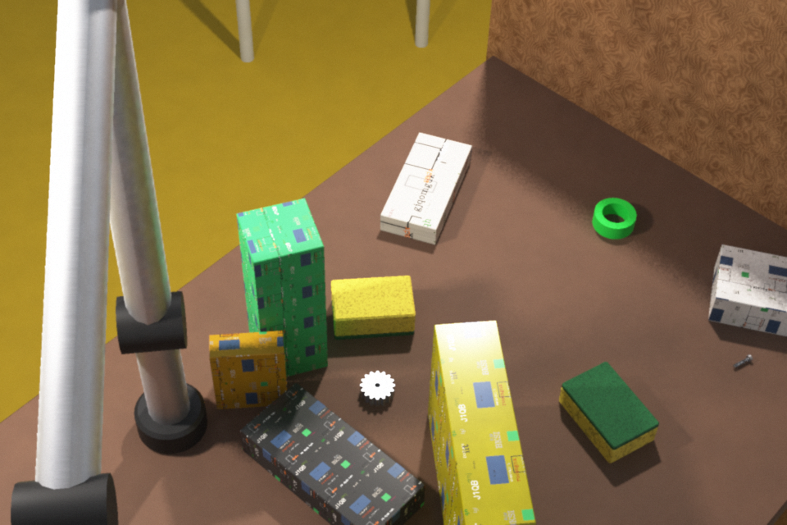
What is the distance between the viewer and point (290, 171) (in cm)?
254.1

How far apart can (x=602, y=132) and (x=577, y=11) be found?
6.47 inches

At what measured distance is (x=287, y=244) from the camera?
1.255 metres

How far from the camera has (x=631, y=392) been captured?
1.355 meters

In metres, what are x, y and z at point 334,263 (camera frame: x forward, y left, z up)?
(1.504, 0.070, -0.001)

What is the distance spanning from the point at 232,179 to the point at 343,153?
0.756 feet

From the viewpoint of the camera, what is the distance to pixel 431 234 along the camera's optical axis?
1.513 m

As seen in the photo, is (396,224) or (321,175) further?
(321,175)

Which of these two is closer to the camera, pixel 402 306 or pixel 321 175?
pixel 402 306

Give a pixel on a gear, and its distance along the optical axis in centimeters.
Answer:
(377, 389), 137.3 centimeters

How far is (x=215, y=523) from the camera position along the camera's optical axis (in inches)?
50.43

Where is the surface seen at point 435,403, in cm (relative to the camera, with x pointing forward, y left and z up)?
(128.6, -4.2, -14.1)

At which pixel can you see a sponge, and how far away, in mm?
[373,308], 1415 mm

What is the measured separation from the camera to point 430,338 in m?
1.436

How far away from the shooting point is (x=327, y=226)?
5.055ft

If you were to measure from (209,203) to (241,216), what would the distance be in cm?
122.3

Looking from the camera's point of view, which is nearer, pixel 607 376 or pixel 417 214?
pixel 607 376

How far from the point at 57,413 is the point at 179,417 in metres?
0.469

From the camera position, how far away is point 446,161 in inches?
62.11
